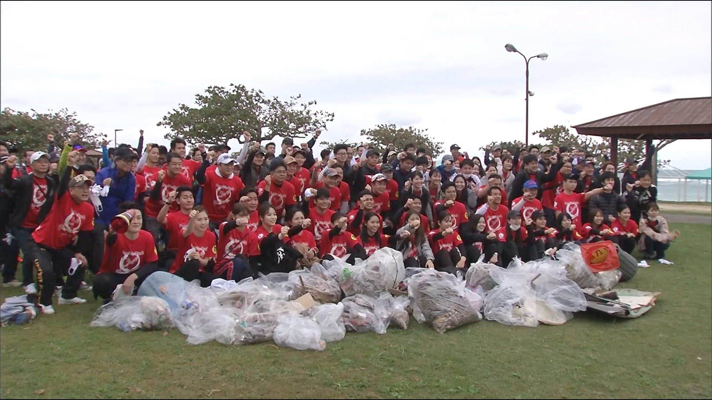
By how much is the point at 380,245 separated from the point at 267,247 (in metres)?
1.36

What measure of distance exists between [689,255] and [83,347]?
9504mm

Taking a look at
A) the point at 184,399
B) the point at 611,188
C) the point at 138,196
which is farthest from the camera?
the point at 611,188

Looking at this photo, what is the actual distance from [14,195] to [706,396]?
6.78 meters

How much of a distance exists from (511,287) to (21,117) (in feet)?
65.7

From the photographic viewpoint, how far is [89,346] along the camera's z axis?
412 centimetres

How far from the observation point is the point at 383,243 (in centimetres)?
628

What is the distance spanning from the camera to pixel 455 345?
4418mm

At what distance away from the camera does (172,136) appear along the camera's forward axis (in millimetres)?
21578

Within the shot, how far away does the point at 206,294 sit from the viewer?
4.92m

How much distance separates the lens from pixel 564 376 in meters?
3.78

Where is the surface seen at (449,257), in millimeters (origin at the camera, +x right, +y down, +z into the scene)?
(1164, 717, 6414)

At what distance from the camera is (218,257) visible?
19.1 feet

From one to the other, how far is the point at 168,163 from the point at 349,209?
8.33 ft

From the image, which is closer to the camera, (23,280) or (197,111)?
(23,280)

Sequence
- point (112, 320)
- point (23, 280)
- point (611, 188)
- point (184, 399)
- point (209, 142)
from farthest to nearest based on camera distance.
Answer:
1. point (209, 142)
2. point (611, 188)
3. point (23, 280)
4. point (112, 320)
5. point (184, 399)

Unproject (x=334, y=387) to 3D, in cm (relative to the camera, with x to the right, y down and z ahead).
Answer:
(-15, 127, 349)

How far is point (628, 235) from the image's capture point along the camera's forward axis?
319 inches

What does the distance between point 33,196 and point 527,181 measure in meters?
6.54

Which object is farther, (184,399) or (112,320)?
(112,320)

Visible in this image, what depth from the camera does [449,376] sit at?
12.2 feet

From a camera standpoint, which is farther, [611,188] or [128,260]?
[611,188]

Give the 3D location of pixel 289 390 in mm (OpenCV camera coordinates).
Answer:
(-441, 1268, 3434)
